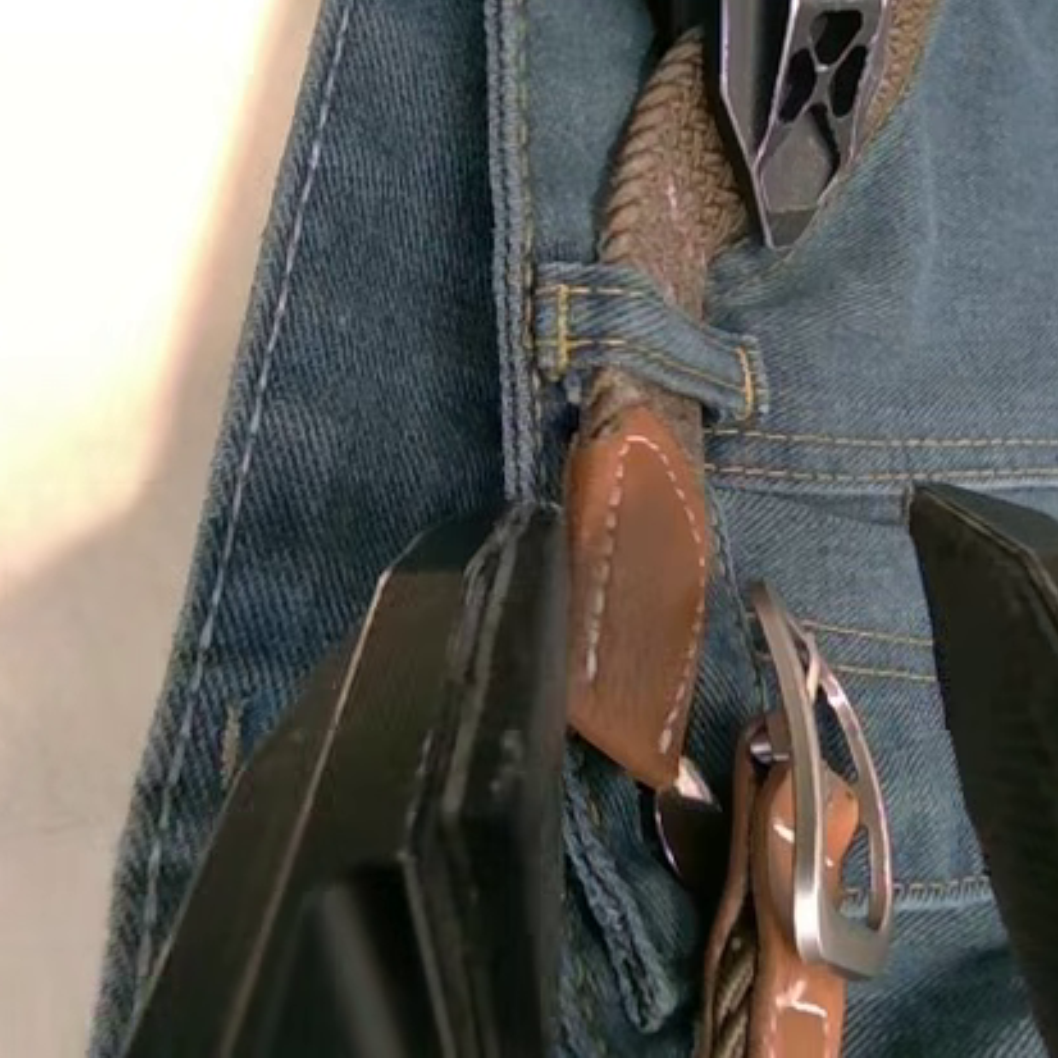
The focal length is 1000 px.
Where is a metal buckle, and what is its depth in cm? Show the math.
Position in the image: (854, 949)
Edges: (783, 608), (861, 976)
Size in the image = sqrt((861 - 783)^2 + (976 - 608)^2) = 376 px
True size ≈ 4.1 cm
Depth = focal length * true size / size in the image = 1000 * 4.1 / 376 = 10.9 cm
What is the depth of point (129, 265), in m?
0.119
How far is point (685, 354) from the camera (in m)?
0.117
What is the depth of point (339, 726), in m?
0.064
